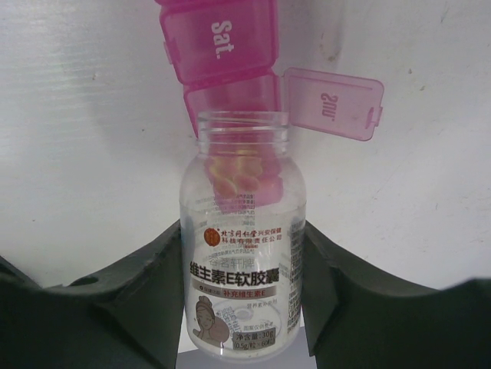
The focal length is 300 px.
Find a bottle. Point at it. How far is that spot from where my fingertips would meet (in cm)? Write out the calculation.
Where the fingertips would meet: pixel (243, 222), depth ≈ 14.9 cm
Bottle: pixel (242, 199), depth ≈ 10.1 cm
Ahead = object depth - fingertip depth = 10.1 - 14.9 = -4.8 cm
Right of the fingertips ≈ 0.0 cm
Down from the fingertips ≈ -1.3 cm
Distance = √(ahead² + right² + down²) = √((-4.8)² + 0.0² + (-1.3)²) = 5.0 cm
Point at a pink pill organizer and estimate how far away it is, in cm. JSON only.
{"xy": [222, 42], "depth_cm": 10.3}
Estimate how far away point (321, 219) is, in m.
0.244
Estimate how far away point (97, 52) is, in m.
0.120
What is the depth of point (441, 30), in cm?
14.1
